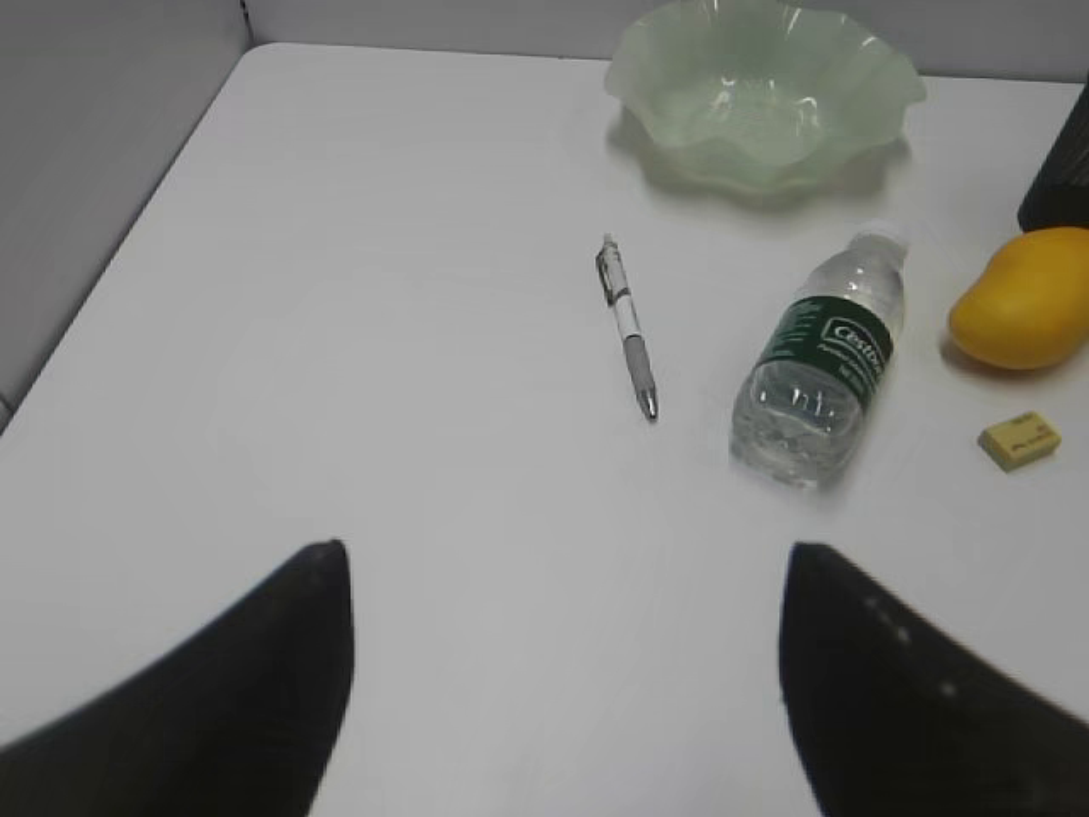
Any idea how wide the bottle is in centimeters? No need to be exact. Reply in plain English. 5 cm, roughly.
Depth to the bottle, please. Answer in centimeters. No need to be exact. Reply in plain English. The camera is 39 cm from the bottle.
